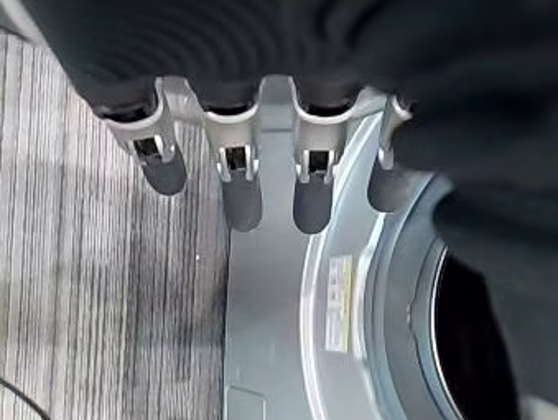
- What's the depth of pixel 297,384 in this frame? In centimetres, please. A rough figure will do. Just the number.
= 50
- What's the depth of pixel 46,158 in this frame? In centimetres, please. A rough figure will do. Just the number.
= 56
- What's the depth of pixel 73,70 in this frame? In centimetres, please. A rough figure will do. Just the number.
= 10
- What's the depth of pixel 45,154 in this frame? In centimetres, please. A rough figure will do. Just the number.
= 56
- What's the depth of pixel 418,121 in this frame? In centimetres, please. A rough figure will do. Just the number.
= 8
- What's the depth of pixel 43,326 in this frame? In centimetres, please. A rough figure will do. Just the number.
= 54
